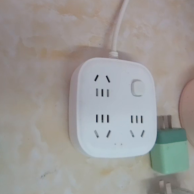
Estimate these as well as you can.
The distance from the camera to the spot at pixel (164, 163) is 26.8 cm.
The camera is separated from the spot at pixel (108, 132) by 23.6 cm.
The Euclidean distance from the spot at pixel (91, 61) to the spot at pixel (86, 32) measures 5.1 cm.
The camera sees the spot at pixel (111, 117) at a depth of 23.9 cm.
